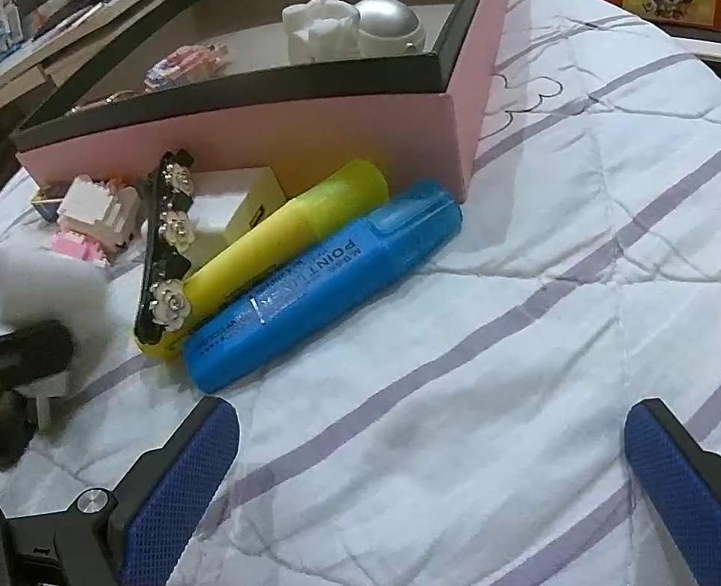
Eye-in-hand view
Question: As seen in the photo, which lies farther from the camera: point (422, 131) or point (370, 534)?
Answer: Of point (422, 131) and point (370, 534), the one sitting further away is point (422, 131).

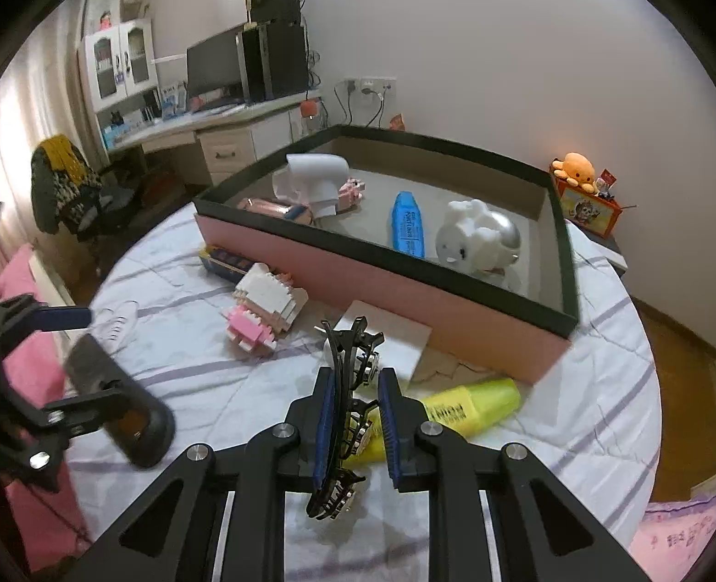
Question: As seen in the photo, which lies farther from the camera: point (561, 173) or point (129, 441)?
Answer: Of point (561, 173) and point (129, 441), the one sitting further away is point (561, 173).

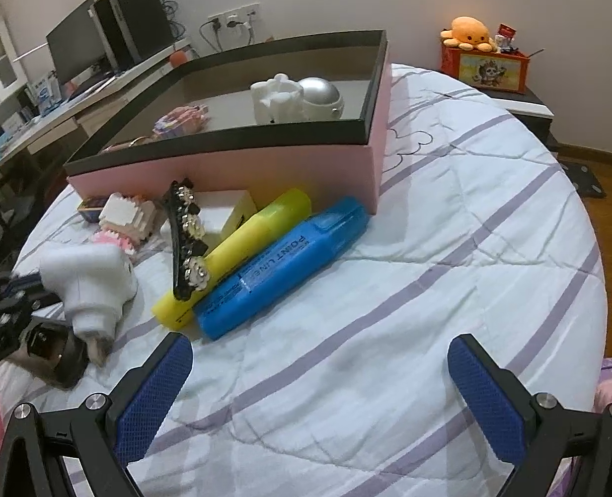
Question: As seen in the photo, which lies farther from the camera: point (354, 248) or point (404, 475)?
Answer: Of point (354, 248) and point (404, 475), the one sitting further away is point (354, 248).

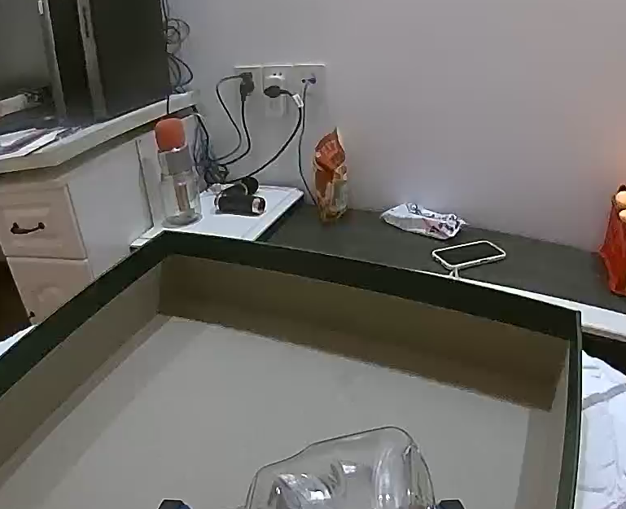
Question: As seen in the photo, which lies farther from the camera: point (318, 307) or point (209, 159)?
Answer: Of point (318, 307) and point (209, 159), the one sitting further away is point (209, 159).

